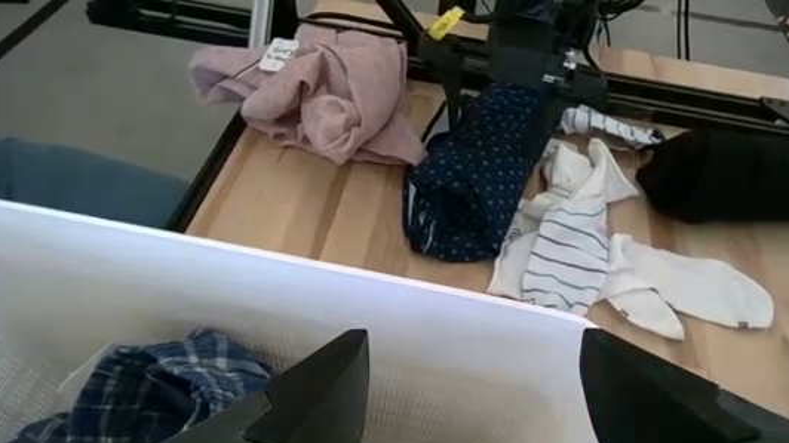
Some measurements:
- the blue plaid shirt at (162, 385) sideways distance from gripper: 16.2 centimeters left
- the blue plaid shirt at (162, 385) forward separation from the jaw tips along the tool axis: 13.4 centimeters
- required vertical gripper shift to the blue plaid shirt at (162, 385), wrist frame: 10.2 centimeters down
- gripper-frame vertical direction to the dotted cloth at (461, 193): down
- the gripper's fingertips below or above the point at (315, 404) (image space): above
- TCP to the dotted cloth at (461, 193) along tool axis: 38.3 centimeters
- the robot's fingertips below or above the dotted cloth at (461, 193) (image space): below
